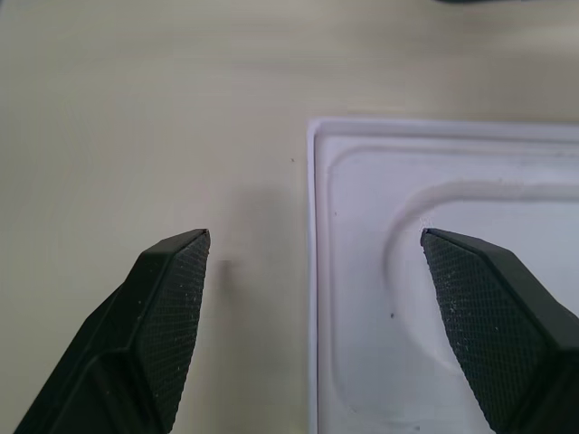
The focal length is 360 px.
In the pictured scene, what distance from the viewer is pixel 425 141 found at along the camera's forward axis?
0.452 ft

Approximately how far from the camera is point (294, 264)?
118 mm

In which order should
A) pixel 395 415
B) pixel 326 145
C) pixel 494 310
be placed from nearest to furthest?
pixel 494 310 → pixel 395 415 → pixel 326 145

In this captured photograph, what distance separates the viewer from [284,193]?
128 millimetres

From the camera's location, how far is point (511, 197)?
13.1cm

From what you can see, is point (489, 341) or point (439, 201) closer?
point (489, 341)

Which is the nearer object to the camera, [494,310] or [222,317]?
[494,310]

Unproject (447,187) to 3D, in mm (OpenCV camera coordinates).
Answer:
(60, -11, 131)

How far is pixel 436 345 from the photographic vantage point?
0.354ft

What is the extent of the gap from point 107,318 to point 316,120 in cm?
10.5

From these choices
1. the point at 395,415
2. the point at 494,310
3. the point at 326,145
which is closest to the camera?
the point at 494,310

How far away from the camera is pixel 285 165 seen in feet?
0.436

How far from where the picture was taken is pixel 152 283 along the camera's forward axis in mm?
66

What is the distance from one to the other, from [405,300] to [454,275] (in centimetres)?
3.3

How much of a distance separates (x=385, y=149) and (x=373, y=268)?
0.156 feet

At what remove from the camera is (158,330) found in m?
0.064

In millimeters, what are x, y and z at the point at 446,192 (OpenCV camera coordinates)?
(59, -9, 131)

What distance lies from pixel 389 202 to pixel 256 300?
0.190ft

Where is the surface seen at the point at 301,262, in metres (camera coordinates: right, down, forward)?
(0.006, 0.015, 0.119)

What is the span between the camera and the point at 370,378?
105 millimetres

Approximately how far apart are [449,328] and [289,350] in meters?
0.046

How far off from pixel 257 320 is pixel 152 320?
0.175ft

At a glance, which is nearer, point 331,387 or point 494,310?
point 494,310
